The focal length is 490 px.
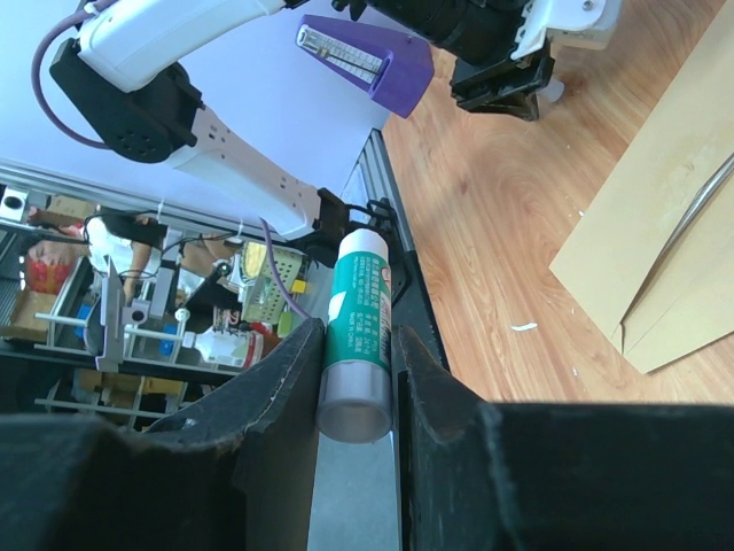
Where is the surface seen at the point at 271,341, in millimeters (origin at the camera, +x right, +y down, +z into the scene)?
(-200, 138, 1034)

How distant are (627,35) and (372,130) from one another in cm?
58.6

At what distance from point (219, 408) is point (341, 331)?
2.11 inches

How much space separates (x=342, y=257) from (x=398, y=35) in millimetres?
692

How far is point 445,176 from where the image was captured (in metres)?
0.623

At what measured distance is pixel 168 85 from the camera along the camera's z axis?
18.47 inches

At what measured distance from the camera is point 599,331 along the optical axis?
1.146 feet

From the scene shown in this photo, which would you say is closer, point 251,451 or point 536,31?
point 251,451

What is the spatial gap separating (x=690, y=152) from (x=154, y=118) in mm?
430

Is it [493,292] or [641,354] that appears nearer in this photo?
[641,354]

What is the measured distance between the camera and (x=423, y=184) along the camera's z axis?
2.214 feet

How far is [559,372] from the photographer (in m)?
0.376

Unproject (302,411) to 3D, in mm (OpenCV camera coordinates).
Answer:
(-14, 29, 106)

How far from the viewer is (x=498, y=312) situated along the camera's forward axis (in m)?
0.462

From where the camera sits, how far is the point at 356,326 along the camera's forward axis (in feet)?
0.438

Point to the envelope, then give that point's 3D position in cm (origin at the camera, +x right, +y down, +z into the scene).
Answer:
(721,184), at (21.2, -5.4, 28.6)

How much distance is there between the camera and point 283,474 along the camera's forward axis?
8.8 centimetres

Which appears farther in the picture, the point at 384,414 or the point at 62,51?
the point at 62,51
